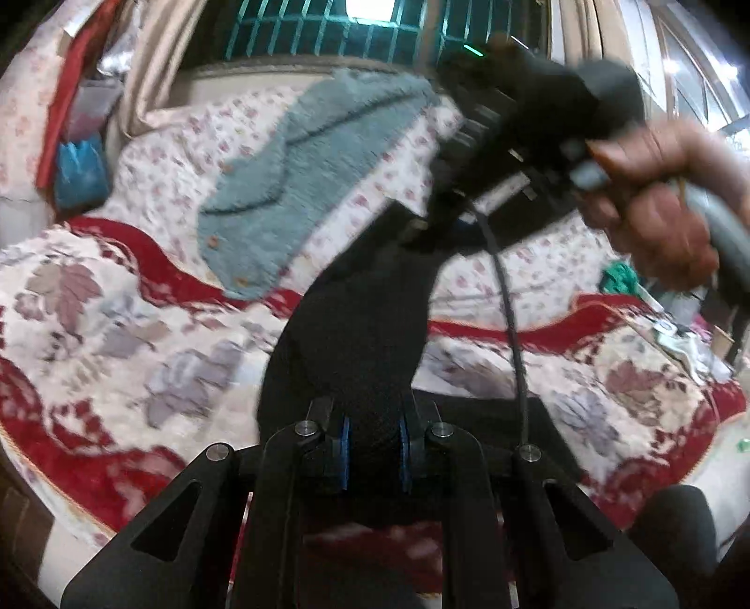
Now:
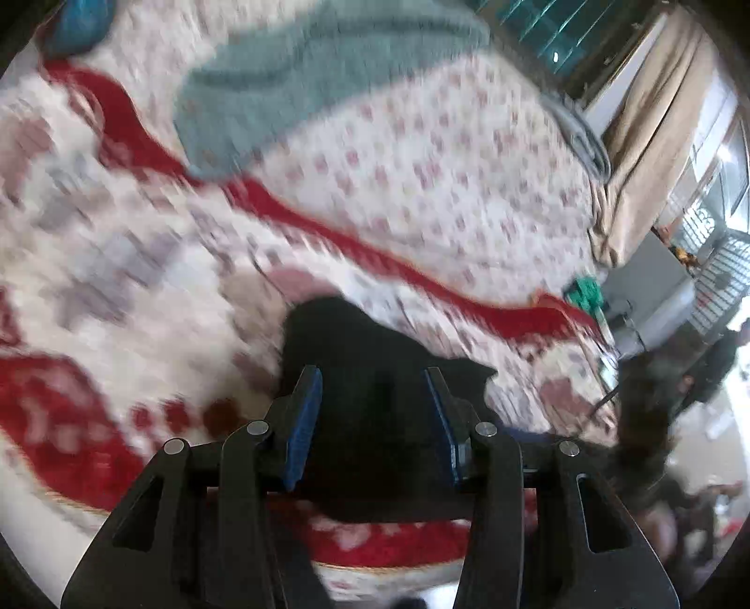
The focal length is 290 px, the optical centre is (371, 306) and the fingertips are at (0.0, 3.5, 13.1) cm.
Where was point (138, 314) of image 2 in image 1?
[217, 408]
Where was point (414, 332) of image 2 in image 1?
[465, 373]
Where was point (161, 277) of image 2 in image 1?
[230, 378]
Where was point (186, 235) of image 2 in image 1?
[244, 344]
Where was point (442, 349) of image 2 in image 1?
[496, 379]
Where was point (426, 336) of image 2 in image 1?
[477, 372]
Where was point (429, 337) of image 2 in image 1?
[480, 373]
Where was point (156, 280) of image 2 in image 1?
[227, 381]
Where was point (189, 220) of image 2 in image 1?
[243, 333]
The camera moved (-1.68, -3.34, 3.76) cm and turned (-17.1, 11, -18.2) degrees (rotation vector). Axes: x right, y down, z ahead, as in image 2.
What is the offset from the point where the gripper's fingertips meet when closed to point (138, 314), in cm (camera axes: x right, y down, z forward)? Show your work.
Match in image 1: (217, 408)
Lens distortion: too large to triangulate
Depth by eye ≈ 17.6 cm
Right of the camera ≈ -18.7 cm
Down from the camera ≈ 0.6 cm
Offset = (right, down, depth) - fingertips = (-18.7, 0.6, 17.6) - (0.0, 3.5, 13.1) = (-18.7, -2.9, 4.5) cm
Between the fingers? no
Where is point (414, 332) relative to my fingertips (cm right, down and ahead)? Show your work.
Match in image 1: (465, 373)
Lens distortion: too large to triangulate
Depth by eye ≈ 36.3 cm
Right of the camera = (x - centre x) · depth / focal length = (414 - 371) · 36.3 / 290 = 5.4 cm
Down from the camera = (y - centre y) · depth / focal length = (332 - 306) · 36.3 / 290 = 3.3 cm
Offset = (right, down, depth) - fingertips = (5.4, 3.3, 36.3) - (0.0, 3.5, 13.1) = (5.4, -0.2, 23.2) cm
Between the fingers? no
